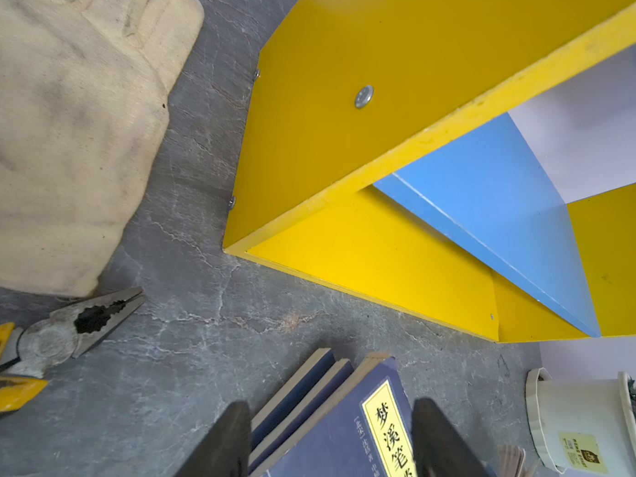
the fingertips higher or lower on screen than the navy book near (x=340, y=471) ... higher
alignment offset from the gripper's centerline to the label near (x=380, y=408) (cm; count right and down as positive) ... (4, 13)
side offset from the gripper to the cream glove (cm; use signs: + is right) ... -16
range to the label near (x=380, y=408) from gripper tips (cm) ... 17
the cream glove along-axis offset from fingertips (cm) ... 13
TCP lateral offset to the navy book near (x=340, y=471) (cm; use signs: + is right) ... 1
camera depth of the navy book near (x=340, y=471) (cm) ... 21
